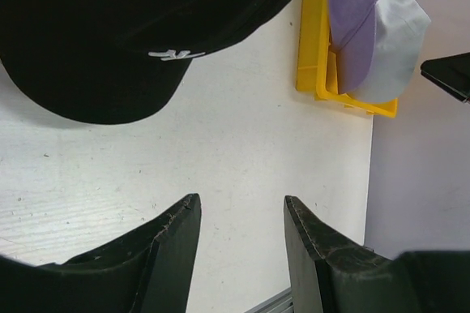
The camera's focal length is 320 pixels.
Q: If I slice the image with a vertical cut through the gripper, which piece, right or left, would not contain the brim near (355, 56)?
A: Left.
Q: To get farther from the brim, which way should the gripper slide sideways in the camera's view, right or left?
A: Left.
